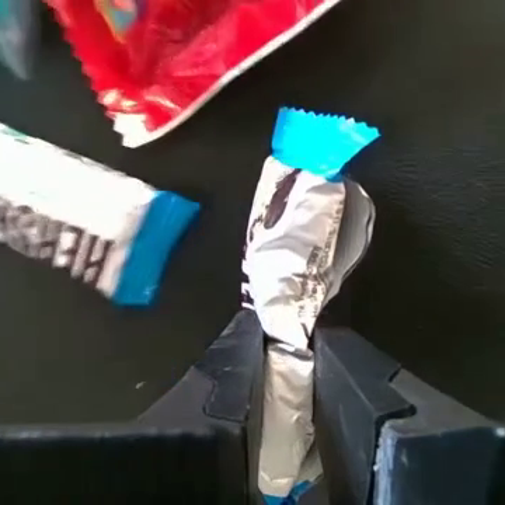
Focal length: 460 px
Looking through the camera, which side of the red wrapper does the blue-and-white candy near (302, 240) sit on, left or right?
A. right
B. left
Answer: A. right
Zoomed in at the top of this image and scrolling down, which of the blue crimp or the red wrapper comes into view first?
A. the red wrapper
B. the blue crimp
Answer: A. the red wrapper
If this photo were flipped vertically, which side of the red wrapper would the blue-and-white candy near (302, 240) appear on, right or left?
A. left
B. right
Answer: B. right
